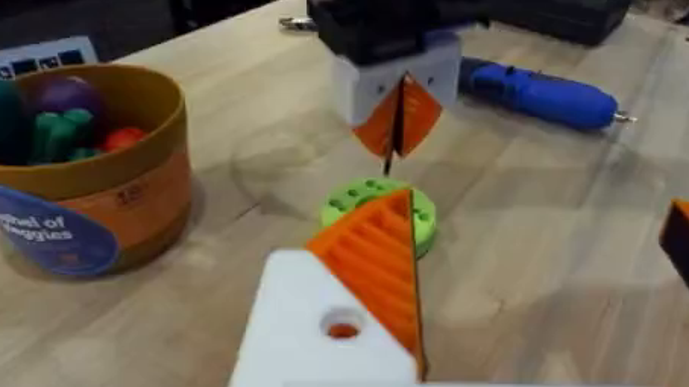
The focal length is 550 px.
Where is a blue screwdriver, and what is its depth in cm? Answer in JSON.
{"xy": [569, 102], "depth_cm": 56.2}
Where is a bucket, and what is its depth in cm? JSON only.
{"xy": [90, 214], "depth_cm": 33.8}
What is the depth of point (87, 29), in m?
2.995
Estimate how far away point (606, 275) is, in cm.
41.0
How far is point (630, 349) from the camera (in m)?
0.358
